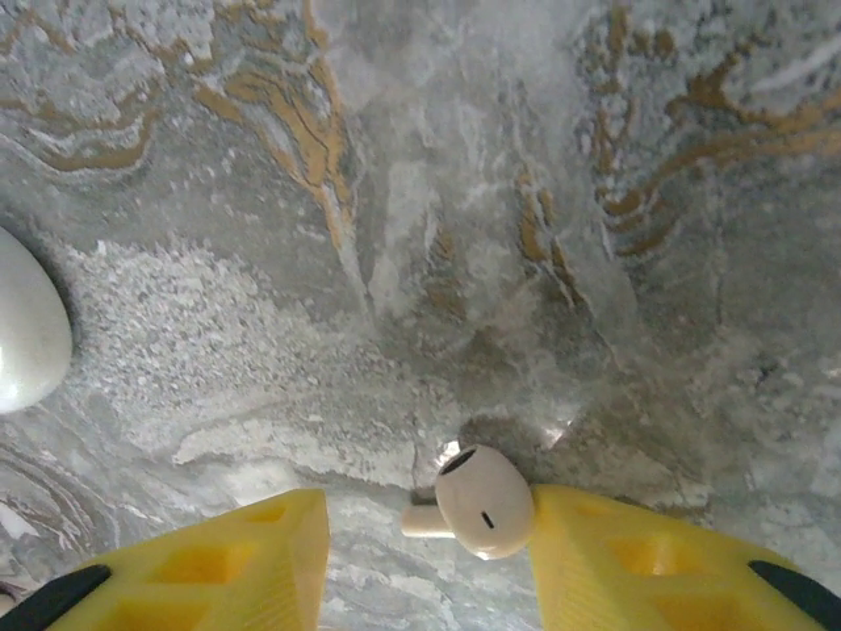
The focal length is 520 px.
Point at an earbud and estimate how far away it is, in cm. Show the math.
Position in the image: (486, 506)
Edges: (461, 543), (489, 448)
Span in the image = sqrt((489 - 461)^2 + (543 - 448)^2) = 99 px
Actual span: about 1.7 cm
Distance from the camera = focal length * actual span / span in the image = 520 * 1.7 / 99 = 8.9 cm
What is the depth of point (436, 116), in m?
0.072
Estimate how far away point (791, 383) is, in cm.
6.9
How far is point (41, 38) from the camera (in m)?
0.092
